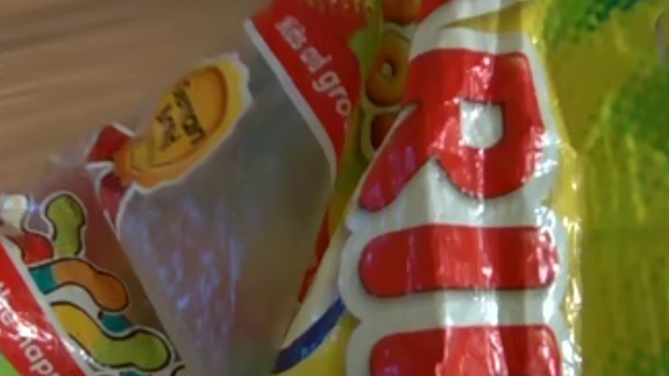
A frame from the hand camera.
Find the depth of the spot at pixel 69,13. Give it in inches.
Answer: 9.9
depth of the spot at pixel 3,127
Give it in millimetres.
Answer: 242
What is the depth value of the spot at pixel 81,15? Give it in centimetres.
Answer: 25.5
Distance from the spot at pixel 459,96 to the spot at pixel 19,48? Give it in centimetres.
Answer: 22.4
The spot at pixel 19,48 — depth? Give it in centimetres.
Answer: 24.3
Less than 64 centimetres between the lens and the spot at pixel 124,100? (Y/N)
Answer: Y
